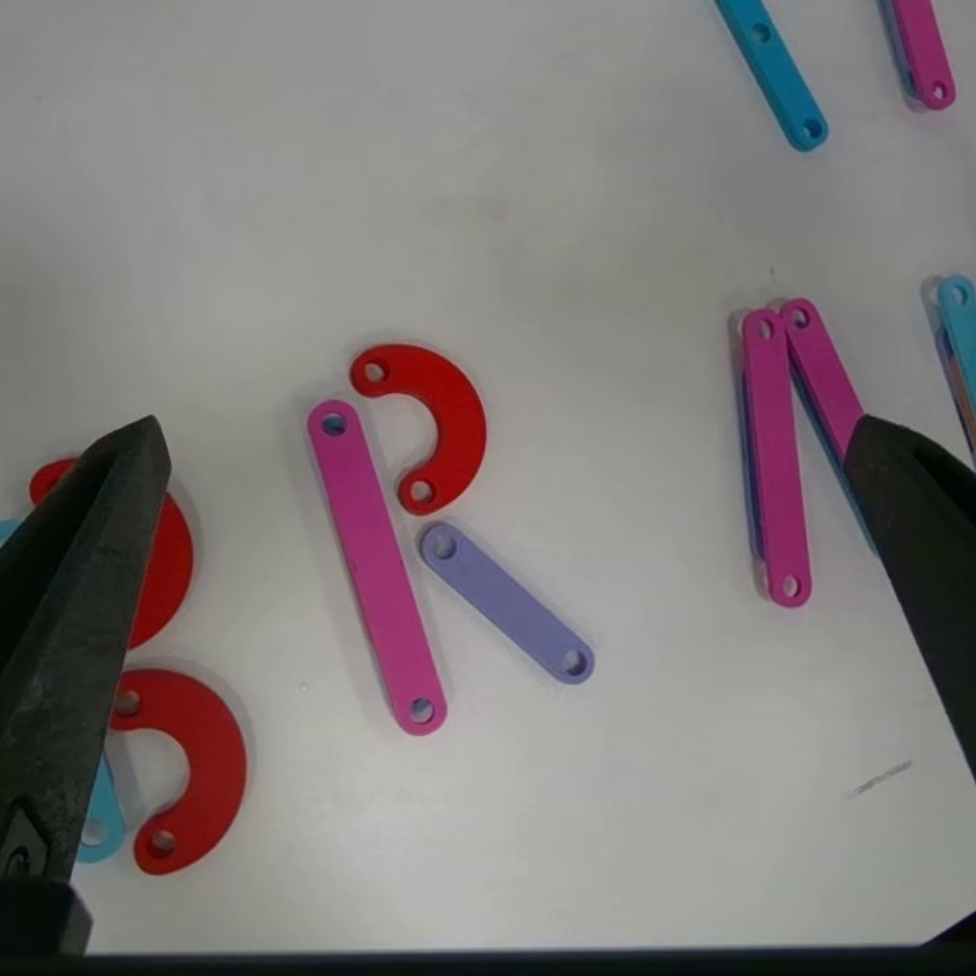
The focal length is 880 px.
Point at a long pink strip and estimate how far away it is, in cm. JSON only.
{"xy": [776, 485], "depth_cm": 37.6}
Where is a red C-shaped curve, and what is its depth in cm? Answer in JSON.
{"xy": [396, 368], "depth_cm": 34.8}
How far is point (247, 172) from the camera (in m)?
0.347
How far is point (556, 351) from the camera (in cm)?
37.0
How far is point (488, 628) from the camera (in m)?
0.350
